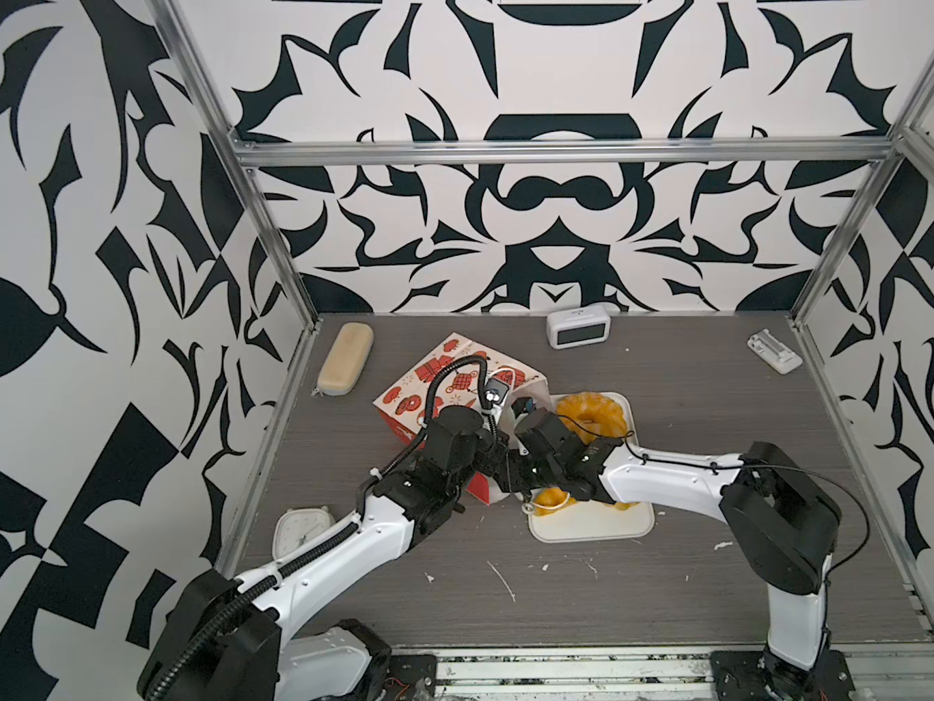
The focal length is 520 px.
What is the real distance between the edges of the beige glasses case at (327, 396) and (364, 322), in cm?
18.8
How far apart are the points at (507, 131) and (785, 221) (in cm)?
60.9
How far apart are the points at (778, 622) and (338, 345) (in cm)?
94.0
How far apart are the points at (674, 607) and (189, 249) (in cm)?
97.6
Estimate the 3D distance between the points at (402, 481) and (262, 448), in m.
0.60
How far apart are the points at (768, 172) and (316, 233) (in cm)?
92.6
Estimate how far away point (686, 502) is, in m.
0.58
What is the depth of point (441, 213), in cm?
107.3
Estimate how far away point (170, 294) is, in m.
0.81
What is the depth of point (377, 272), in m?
1.19
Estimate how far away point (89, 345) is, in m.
0.66
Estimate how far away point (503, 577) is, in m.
0.85
